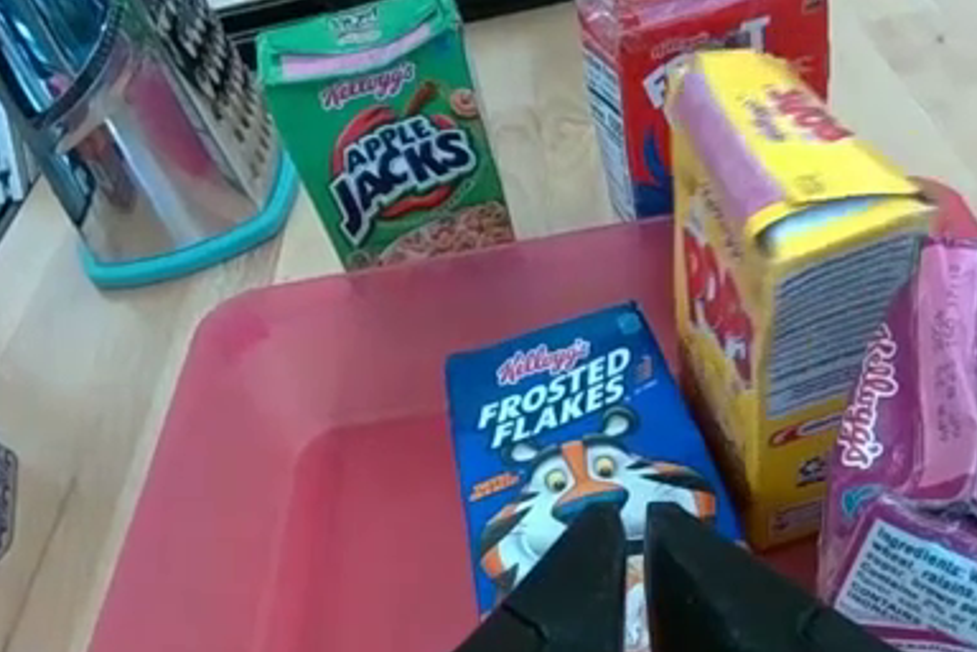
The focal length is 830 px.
[request] In the wrist camera image, does the blue box at 568,429 need to be moved right or left to be at the yellow box at 784,235?
(a) left
(b) right
[reply] b
[request] Would going 33 cm forward leave the gripper's fingertips short of the blue box at 568,429?
(a) No
(b) Yes
[reply] a
[request] Taking the blue box at 568,429 as the starting point, is the yellow box at 784,235 up or down in the frame?
(a) up
(b) down
[reply] a
[request] Is the gripper's fingertip position past the yellow box at 784,235 after moving 20 cm forward?
(a) No
(b) Yes
[reply] b
